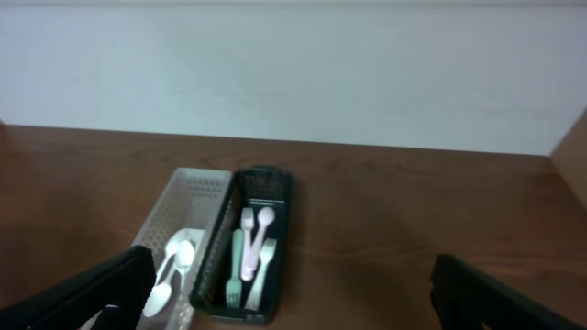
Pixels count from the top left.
the white wall near (293, 74) distance from viewpoint - 0.699 m
the surface at (87, 230) distance from viewpoint - 0.639 m
the surface at (300, 20) distance from viewpoint - 0.613 m
the surface at (172, 134) distance from viewpoint - 0.883 m
the surface at (33, 163) distance from viewpoint - 0.814 m
the surface at (459, 47) distance from viewpoint - 0.611 m
